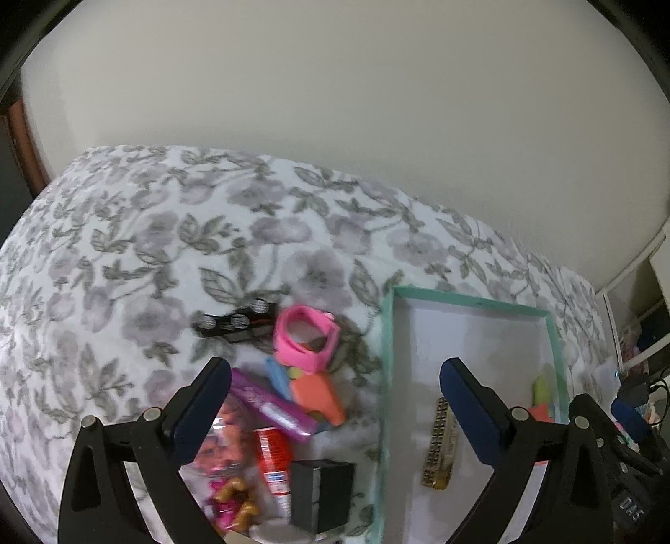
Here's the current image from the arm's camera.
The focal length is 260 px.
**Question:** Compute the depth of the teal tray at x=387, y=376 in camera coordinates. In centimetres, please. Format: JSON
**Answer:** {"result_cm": 18.3}

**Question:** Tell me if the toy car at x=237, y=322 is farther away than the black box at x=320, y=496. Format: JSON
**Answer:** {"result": true}

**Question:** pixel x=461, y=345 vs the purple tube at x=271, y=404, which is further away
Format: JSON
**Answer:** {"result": "pixel x=461, y=345"}

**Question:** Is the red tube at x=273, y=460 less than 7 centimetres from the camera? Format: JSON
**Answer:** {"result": false}

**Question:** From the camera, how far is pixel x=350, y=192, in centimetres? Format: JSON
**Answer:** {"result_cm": 32.4}

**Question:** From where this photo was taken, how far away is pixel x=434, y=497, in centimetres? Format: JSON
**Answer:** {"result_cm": 14.9}

